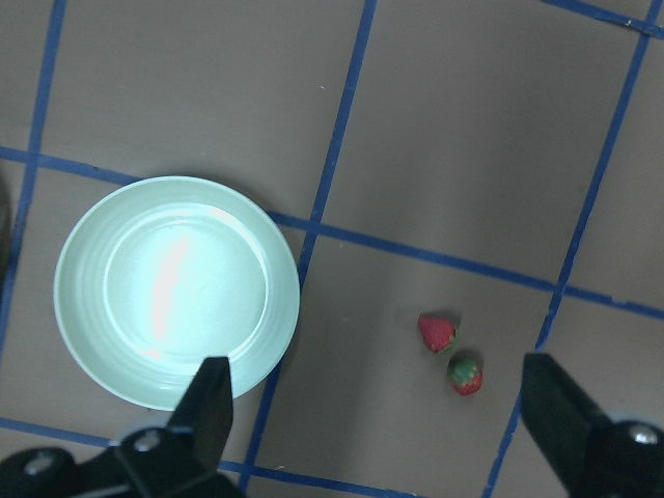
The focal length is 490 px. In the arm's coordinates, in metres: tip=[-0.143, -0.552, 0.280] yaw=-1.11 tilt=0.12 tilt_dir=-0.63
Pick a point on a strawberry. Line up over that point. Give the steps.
Strawberry: at (439, 331)
Going straight down, the gripper lands at: (327, 245)
Gap right in the picture ~ 0.096 m
Gap up in the picture ~ -0.077 m
Picture right, in the arm's axes = (cos(yaw), sin(yaw)) = (cos(-1.11), sin(-1.11)) = (0.445, -0.896)
Picture up, in the arm's axes = (-sin(yaw), cos(yaw)) = (0.896, 0.445)
Move = gap right * picture right + gap up * picture up = 0.096 * (0.445, -0.896) + (-0.077) * (0.896, 0.445) = (-0.026, -0.120) m
Target = tip + move = (-0.143, -0.552) + (-0.026, -0.120) = (-0.169, -0.672) m
Distance to move = sqrt((-0.026)**2 + (-0.120)**2) = 0.123 m
Already lined up (within 0.02 m)? 0.123 >= 0.02, so no
